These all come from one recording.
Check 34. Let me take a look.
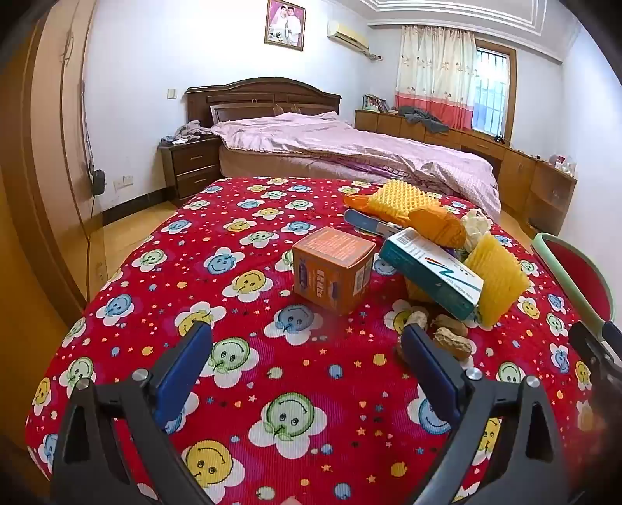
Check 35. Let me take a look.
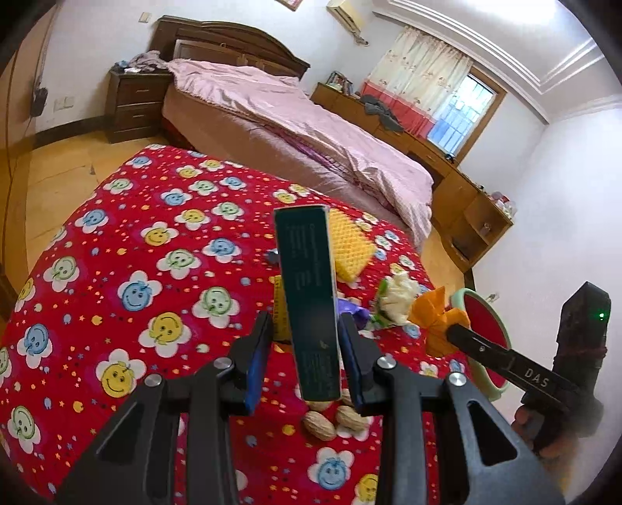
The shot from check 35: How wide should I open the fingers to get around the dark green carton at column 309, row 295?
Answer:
I'd say 19 mm.
